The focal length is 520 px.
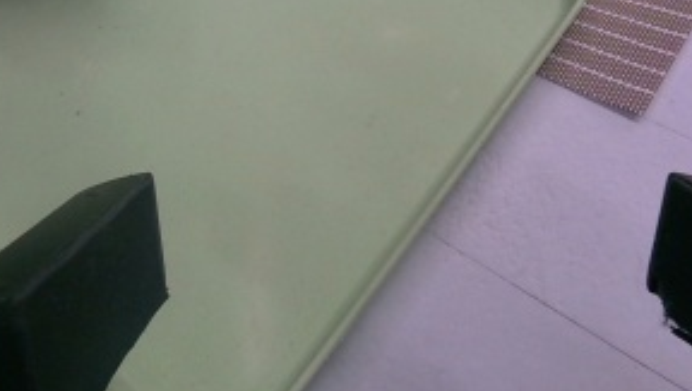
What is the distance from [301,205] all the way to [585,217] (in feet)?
0.35

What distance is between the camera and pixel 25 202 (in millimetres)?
218

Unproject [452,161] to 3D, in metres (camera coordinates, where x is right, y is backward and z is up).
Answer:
(0.042, -0.206, 0.013)

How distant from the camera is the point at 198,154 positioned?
0.22 m

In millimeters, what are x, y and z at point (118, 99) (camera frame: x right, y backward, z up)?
(-104, -239, 44)

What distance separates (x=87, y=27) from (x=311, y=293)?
7.35 inches

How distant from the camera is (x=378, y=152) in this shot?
0.21 metres

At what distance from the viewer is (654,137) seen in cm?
20.4

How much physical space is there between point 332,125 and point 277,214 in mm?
45

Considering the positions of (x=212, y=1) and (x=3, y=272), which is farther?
(x=212, y=1)

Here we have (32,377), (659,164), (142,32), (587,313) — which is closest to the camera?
(32,377)

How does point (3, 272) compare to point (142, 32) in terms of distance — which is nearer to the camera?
point (3, 272)

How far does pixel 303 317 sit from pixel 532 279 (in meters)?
0.08

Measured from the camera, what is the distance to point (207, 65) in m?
0.24

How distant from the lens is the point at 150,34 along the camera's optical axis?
0.843 feet

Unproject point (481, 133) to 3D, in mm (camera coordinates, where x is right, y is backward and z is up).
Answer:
(53, -202, 25)

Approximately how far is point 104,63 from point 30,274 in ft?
0.71

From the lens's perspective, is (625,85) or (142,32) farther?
(142,32)

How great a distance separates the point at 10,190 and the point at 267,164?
110 millimetres

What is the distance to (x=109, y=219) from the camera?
0.07 meters

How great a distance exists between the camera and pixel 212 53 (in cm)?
24.6

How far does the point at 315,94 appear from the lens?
22.8 cm

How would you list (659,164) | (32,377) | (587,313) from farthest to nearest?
(659,164) > (587,313) > (32,377)
